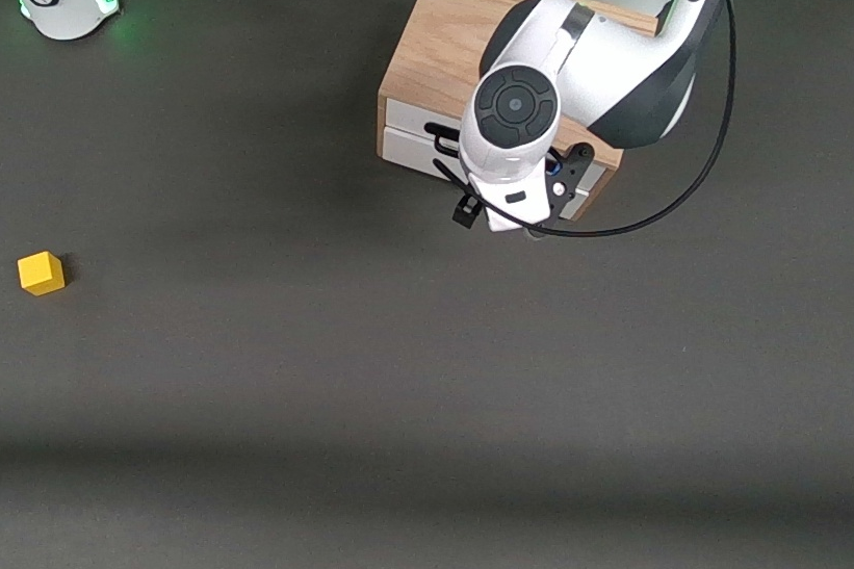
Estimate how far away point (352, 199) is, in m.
1.132
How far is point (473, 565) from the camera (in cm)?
93.3
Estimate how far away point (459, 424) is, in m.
1.000
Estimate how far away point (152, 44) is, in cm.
125.7
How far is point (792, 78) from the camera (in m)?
1.175
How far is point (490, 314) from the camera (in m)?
1.054
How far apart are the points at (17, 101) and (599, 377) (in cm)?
108.5
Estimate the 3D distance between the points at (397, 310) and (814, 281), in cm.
64.4
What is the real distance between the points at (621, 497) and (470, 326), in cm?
31.3
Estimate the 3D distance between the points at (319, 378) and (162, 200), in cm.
40.1
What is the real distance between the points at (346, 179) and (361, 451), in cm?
44.0
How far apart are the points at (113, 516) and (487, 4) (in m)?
0.921
